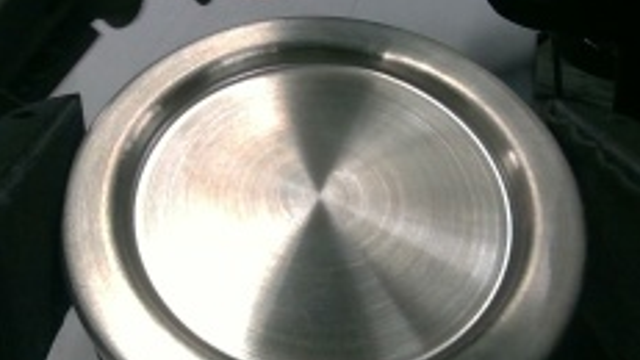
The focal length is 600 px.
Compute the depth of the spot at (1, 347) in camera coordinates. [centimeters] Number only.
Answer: 7.1
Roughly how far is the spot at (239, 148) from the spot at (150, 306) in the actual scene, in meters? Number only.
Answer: 0.027
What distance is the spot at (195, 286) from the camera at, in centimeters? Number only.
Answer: 7.5
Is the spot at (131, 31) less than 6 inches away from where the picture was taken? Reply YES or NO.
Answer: NO
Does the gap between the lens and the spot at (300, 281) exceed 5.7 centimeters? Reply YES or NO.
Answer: YES
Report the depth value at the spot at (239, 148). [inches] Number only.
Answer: 3.5
